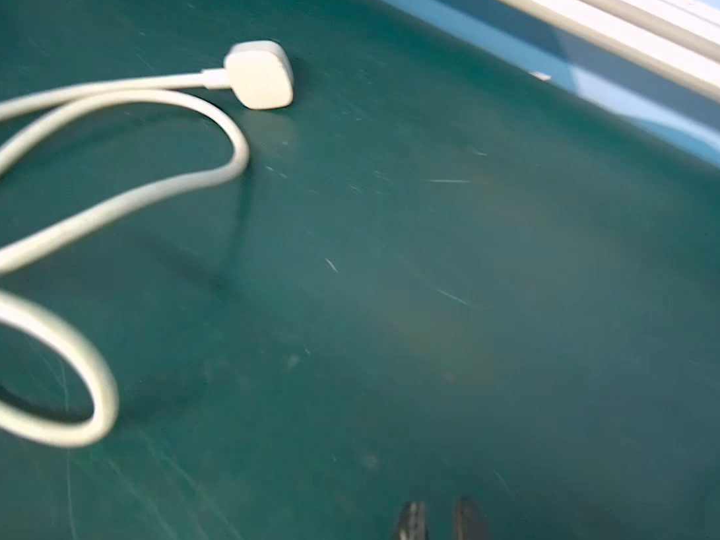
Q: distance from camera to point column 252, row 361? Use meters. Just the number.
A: 0.220
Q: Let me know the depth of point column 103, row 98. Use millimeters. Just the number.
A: 293
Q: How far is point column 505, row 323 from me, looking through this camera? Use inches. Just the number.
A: 9.1
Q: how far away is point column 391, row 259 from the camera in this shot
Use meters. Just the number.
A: 0.250
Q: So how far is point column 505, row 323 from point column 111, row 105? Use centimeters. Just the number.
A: 26.4
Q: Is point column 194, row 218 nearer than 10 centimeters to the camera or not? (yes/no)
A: no
